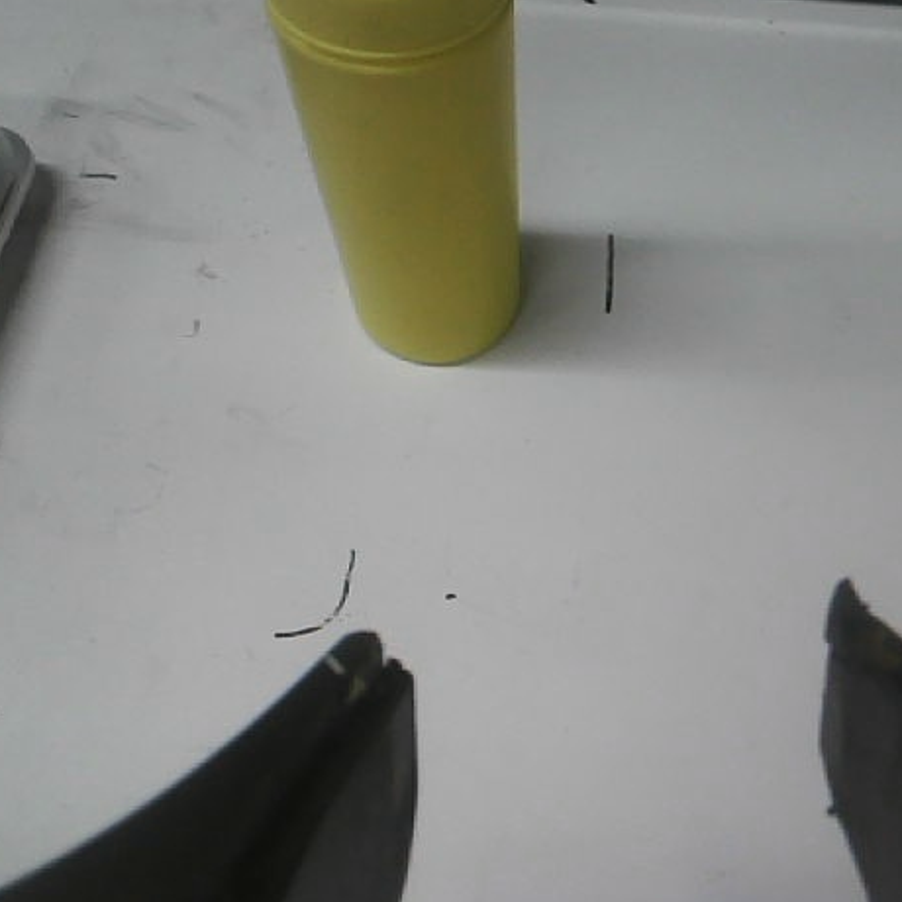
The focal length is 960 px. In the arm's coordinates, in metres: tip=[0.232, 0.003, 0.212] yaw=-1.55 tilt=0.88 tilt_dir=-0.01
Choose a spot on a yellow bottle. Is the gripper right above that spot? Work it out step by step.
Yellow bottle: pixel (397, 67)
Where the gripper would land: (596, 869)
Offset right in the image ≈ -0.048 m
Offset up in the image ≈ 0.163 m
Image right, in the arm's axes = (cos(yaw), sin(yaw)) = (cos(-1.55), sin(-1.55)) = (0.021, -1.000)
Image up, in the arm's axes = (-sin(yaw), cos(yaw)) = (1.000, 0.021)
Move = offset right * image right + offset up * image up = -0.048 * (0.021, -1.000) + 0.163 * (1.000, 0.021) = (0.162, 0.051) m
New position = tip + move = (0.232, 0.003) + (0.162, 0.051) = (0.394, 0.054) m
Length of the move = sqrt(0.162^2 + 0.051^2) = 0.170 m
Lined up (within 0.02 m)? 0.170 >= 0.02, so no
